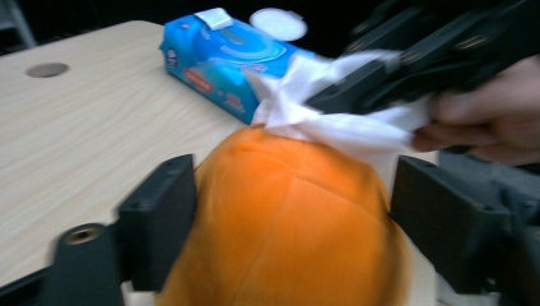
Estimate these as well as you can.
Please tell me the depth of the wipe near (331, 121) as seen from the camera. ~0.10 m
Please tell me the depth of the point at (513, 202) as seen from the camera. ~1.17 m
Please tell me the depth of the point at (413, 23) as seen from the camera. ~0.14 m
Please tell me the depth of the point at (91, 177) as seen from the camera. ~0.25 m
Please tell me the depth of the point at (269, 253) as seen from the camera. ~0.08 m
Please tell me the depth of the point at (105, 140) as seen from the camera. ~0.29 m
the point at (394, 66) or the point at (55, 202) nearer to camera the point at (394, 66)
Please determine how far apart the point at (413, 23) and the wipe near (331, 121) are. ~0.08 m
